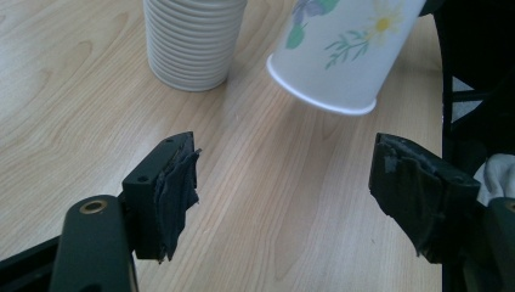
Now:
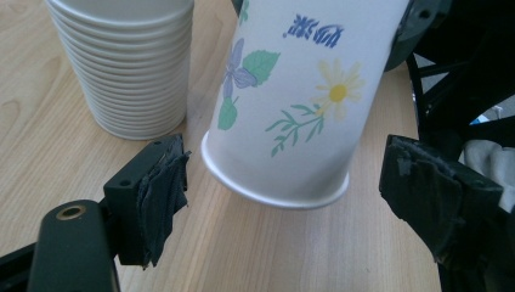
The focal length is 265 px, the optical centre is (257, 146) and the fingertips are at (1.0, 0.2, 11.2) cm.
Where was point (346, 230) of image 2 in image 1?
[358, 202]
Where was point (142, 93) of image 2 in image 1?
[198, 42]
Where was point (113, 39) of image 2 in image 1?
out of view
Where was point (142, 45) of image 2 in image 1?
out of view
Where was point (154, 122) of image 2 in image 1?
[203, 74]
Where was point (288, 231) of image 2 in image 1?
[304, 192]
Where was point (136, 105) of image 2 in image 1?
[190, 53]
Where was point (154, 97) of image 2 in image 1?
[208, 49]
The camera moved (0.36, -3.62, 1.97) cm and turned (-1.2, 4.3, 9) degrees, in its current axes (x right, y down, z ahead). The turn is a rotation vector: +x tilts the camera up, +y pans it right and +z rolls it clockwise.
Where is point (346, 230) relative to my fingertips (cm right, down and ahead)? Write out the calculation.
In image 1: (358, 202)
Lens distortion: small
Without the rotation = (358, 202) rotated by (1.2, -4.3, -9) degrees = (342, 180)
Shift in y = 180 − 230 = -50 px
Pixels from centre = 180 − 146 = 34 px
Depth = (focal length × move down − pixels from centre × move ahead) / shift = (265 × (-3.62) − 34 × 1.97) / (-50) = (-959.3 − 66.98) / (-50) = -1026.28 / (-50) = 20.5 cm
Right of the camera = (x − centre x) × depth / focal length = (346 − 257) × 20.5 / 265 = 6.9 cm
Down from the camera = (y − centre y) × depth / focal length = (230 − 146) × 20.5 / 265 = 6.5 cm
Offset = (right, down, depth) − fingertips = (6.9, 6.5, 20.5) − (1.0, 0.2, 11.2) = (5.9, 6.3, 9.3) cm
If I closed now, would that point be between the fingertips? no
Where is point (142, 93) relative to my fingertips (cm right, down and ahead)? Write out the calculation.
In image 1: (198, 42)
Lens distortion: small
Without the rotation = (198, 42) rotated by (1.2, -4.3, -9) degrees = (160, 46)
Shift in y = 46 − 93 = -47 px
Pixels from centre = 46 − 146 = -100 px
Depth = (focal length × move down − pixels from centre × move ahead) / shift = (265 × (-3.62) − (-100) × 1.97) / (-47) = (-959.3 − (-197)) / (-47) = -762.3 / (-47) = 16.2 cm
Right of the camera = (x − centre x) × depth / focal length = (142 − 257) × 16.2 / 265 = -7.0 cm
Down from the camera = (y − centre y) × depth / focal length = (93 − 146) × 16.2 / 265 = -3.2 cm
Offset = (right, down, depth) − fingertips = (-7.0, -3.2, 16.2) − (1.0, 0.2, 11.2) = (-8.0, -3.4, 5.0) cm
If I closed now, would that point be between the fingertips? no
